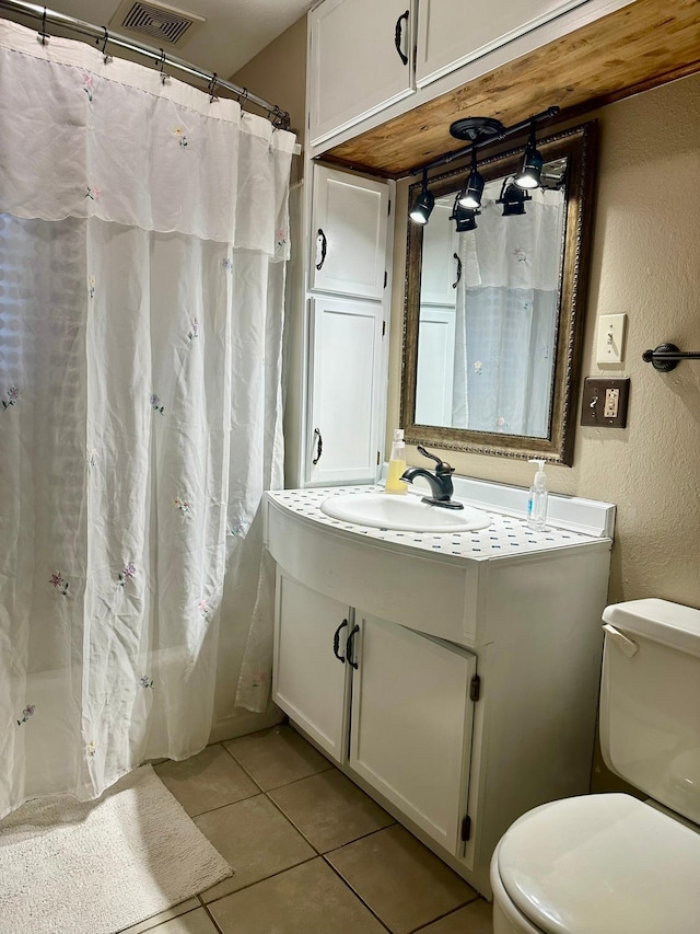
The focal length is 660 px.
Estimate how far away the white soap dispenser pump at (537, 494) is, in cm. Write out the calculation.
Opposite edges: (541, 460), (535, 529)
Physical size ≈ 18.1 cm
Size in pixels = sqrt((541 - 535)^2 + (529 - 460)^2) = 69 px
Depth = focal length * physical size / size in pixels = 660 * 18.1 / 69 = 173.1 cm
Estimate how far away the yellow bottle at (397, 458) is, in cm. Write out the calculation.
Opposite edges: (396, 429), (396, 494)
Physical size ≈ 21.0 cm
Size in pixels = 494 - 429 = 65 px
Depth = focal length * physical size / size in pixels = 660 * 21.0 / 65 = 213.2 cm
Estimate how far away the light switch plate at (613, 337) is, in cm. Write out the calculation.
Opposite edges: (612, 314), (607, 367)
Physical size ≈ 13.2 cm
Size in pixels = sqrt((612 - 607)^2 + (367 - 314)^2) = 53 px
Depth = focal length * physical size / size in pixels = 660 * 13.2 / 53 = 164.4 cm
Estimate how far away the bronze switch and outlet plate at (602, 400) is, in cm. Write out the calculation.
Opposite edges: (604, 377), (604, 428)
Physical size ≈ 12.7 cm
Size in pixels = 428 - 377 = 51 px
Depth = focal length * physical size / size in pixels = 660 * 12.7 / 51 = 164.4 cm
